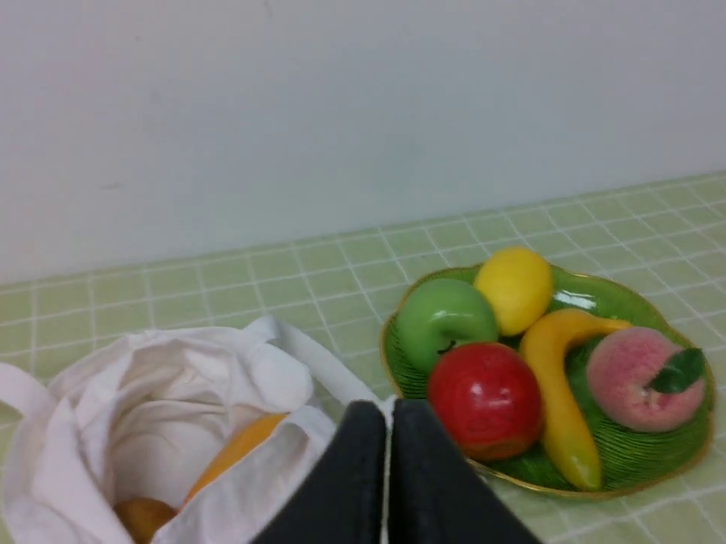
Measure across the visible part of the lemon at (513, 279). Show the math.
Physical span ≈ 6.5 cm
Endpoints: (498, 251), (536, 320)
Span in the image = √((536 - 498)² + (320 - 251)²) = 79 px
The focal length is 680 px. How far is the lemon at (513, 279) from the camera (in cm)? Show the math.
Distance = focal length × physical span / span in the image = 680 × 6.5 / 79 = 55.9 cm
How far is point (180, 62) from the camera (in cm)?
55.0
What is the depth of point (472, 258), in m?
0.68
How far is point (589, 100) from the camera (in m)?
0.71
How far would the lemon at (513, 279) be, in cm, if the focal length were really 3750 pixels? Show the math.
Distance = focal length × physical span / span in the image = 3750 × 6.5 / 79 = 308.5 cm
